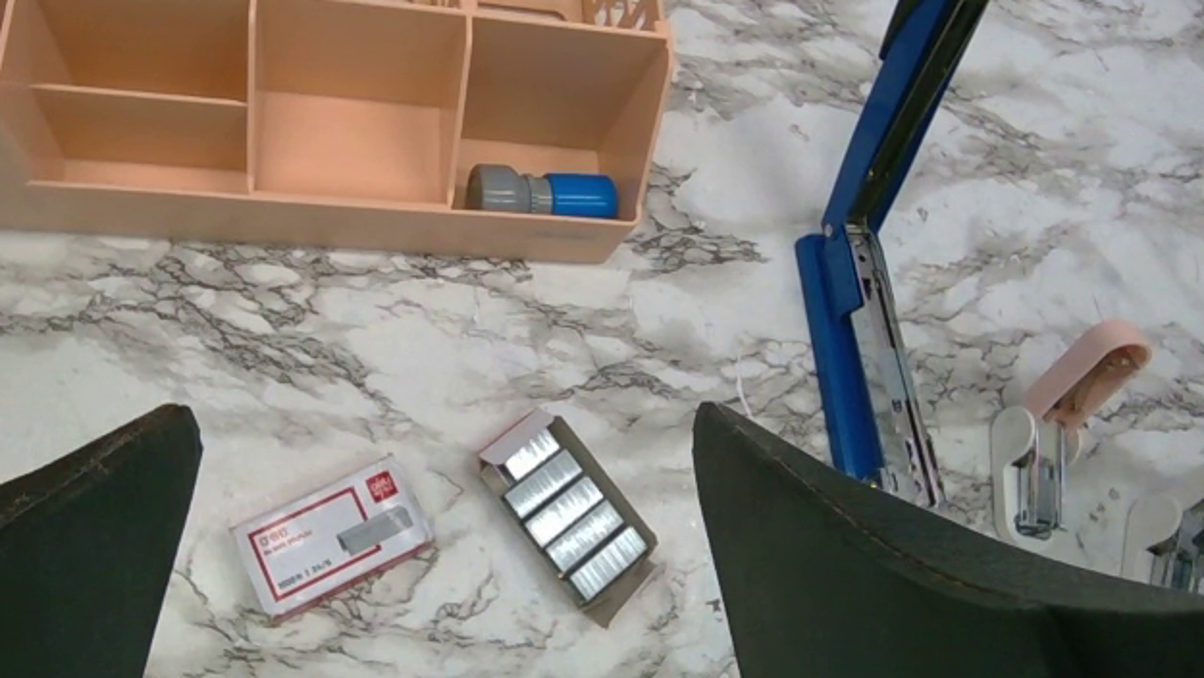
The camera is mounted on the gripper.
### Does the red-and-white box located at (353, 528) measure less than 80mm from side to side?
Yep.

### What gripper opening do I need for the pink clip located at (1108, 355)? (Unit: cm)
It's about 2.7cm across.

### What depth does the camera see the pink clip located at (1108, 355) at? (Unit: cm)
Roughly 35.7cm from the viewpoint.

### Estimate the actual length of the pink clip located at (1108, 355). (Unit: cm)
Around 5.4cm long.

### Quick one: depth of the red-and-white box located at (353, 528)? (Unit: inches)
It's roughly 12.5in from the lens.

